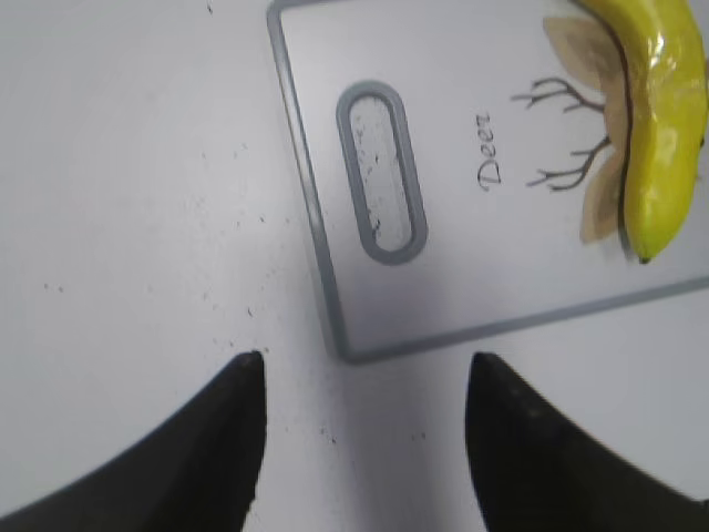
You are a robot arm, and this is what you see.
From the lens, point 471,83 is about 30 cm away.
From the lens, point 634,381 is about 33 cm away.
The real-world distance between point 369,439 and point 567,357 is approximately 13 cm.
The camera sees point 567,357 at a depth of 33 cm.
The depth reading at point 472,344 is 32 cm.
